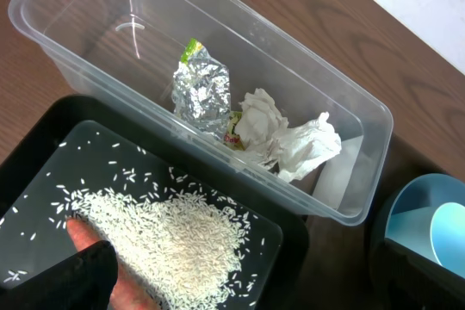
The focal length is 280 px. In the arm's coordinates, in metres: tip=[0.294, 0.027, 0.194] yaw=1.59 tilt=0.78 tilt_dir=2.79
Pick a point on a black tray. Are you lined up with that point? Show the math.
Black tray: pixel (24, 182)
Spot straight below the gripper: (172, 237)
Gap right in the image ≈ -0.130 m
Gap up in the image ≈ 0.047 m
Image right, in the arm's axes = (cos(yaw), sin(yaw)) = (cos(1.59), sin(1.59)) = (-0.019, 1.000)
Image up, in the arm's axes = (-sin(yaw), cos(yaw)) = (-1.000, -0.019)
Move = gap right × image right + gap up × image up = -0.130 × (-0.019, 1.000) + 0.047 × (-1.000, -0.019) = (-0.045, -0.131) m
Goal = tip + move = (0.294, 0.027) + (-0.045, -0.131) = (0.249, -0.104) m
Distance to move = √((-0.045)² + (-0.131)²) = 0.139 m
Lined up (within 0.02 m)? 0.139 ≥ 0.02, so no
